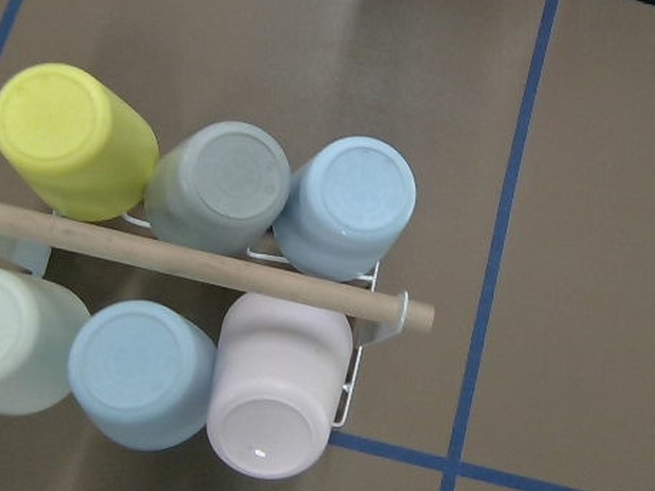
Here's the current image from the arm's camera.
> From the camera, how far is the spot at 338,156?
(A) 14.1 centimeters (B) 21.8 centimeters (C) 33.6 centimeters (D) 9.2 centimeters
C
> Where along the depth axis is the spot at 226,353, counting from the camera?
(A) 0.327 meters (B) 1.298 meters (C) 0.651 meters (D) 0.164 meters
A
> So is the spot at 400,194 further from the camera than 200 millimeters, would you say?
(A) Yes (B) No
A
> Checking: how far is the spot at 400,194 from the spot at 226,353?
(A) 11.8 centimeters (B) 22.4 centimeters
A
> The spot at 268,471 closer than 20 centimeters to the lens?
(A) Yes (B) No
B
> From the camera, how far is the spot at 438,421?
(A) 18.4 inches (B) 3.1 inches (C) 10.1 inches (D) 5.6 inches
A
